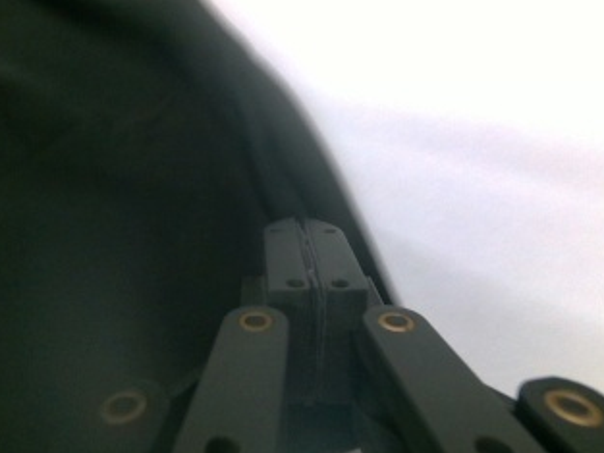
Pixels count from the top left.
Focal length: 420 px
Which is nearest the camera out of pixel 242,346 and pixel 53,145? pixel 242,346
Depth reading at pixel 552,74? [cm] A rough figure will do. 17
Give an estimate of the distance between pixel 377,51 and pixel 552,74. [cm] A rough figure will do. 7
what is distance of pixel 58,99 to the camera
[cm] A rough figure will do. 18
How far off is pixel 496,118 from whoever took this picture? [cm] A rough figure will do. 17
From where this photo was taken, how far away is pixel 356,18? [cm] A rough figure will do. 19
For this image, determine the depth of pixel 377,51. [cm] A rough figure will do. 18
